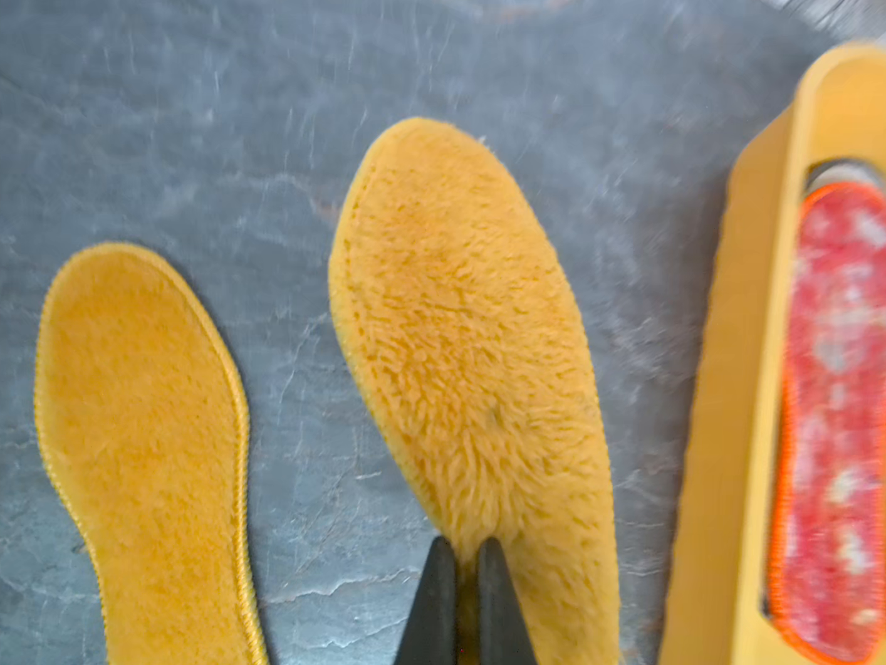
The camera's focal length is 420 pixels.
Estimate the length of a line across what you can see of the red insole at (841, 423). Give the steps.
Actual size: about 22.5 cm
Endpoints: (821, 663), (863, 183)
Apparent size = sqrt((863 - 821)^2 + (663 - 183)^2) = 482 px
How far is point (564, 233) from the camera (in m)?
0.232
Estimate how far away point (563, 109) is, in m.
0.245
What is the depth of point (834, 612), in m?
0.181
